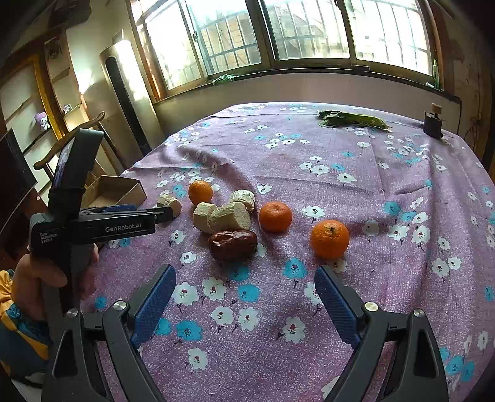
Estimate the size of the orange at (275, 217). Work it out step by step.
Physical size ≈ 3.4 cm
Edges: (258, 217), (292, 217)
Apparent size = 292 - 258 = 34 px
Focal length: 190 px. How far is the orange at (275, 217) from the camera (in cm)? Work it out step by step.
Distance = focal length * physical size / apparent size = 190 * 3.4 / 34 = 19.0 cm
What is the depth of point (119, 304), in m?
0.067
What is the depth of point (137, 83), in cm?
137.1
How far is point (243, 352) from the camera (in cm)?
11.8
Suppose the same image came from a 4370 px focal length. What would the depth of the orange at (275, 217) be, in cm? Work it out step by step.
Distance = focal length * physical size / apparent size = 4370 * 3.4 / 34 = 437.0 cm
